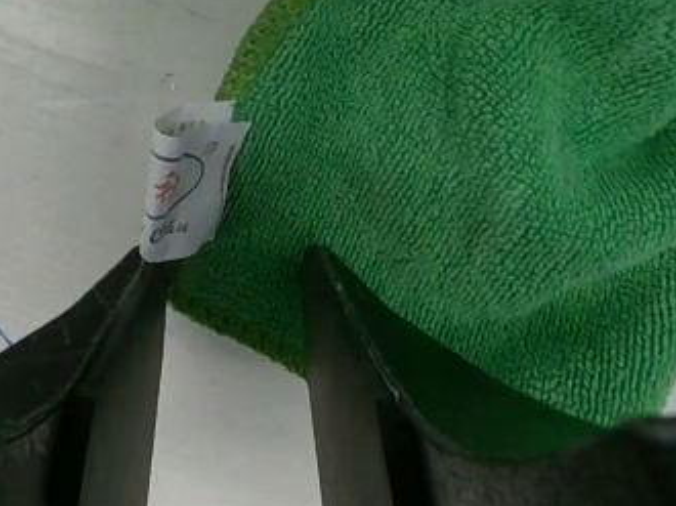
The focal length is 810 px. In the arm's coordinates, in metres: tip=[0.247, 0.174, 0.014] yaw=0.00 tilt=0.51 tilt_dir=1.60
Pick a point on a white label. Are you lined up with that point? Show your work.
White label: pixel (189, 177)
Where the gripper would land: (232, 265)
Gap right in the picture ≈ -0.007 m
Gap up in the picture ≈ 0.022 m
Picture right, in the arm's axes = (cos(yaw), sin(yaw)) = (cos(0.00), sin(0.00)) = (1.000, 0.000)
Picture up, in the arm's axes = (-sin(yaw), cos(yaw)) = (0.000, 1.000)
Move = gap right * picture right + gap up * picture up = -0.007 * (1.000, 0.000) + 0.022 * (0.000, 1.000) = (-0.007, 0.022) m
Goal = tip + move = (0.247, 0.174) + (-0.007, 0.022) = (0.240, 0.196) m
Length of the move = sqrt((-0.007)^2 + 0.022^2) = 0.023 m
Lined up (within 0.02 m)? 0.023 >= 0.02, so no
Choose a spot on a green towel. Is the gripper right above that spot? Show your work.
Green towel: pixel (552, 33)
Where the gripper would land: (232, 265)
Gap right in the picture ≈ 0.045 m
Gap up in the picture ≈ 0.048 m
Picture right, in the arm's axes = (cos(yaw), sin(yaw)) = (cos(0.00), sin(0.00)) = (1.000, 0.000)
Picture up, in the arm's axes = (-sin(yaw), cos(yaw)) = (0.000, 1.000)
Move = gap right * picture right + gap up * picture up = 0.045 * (1.000, 0.000) + 0.048 * (0.000, 1.000) = (0.045, 0.048) m
Goal = tip + move = (0.247, 0.174) + (0.045, 0.048) = (0.292, 0.222) m
Length of the move = sqrt(0.045^2 + 0.048^2) = 0.066 m
Lined up (within 0.02 m)? 0.066 >= 0.02, so no
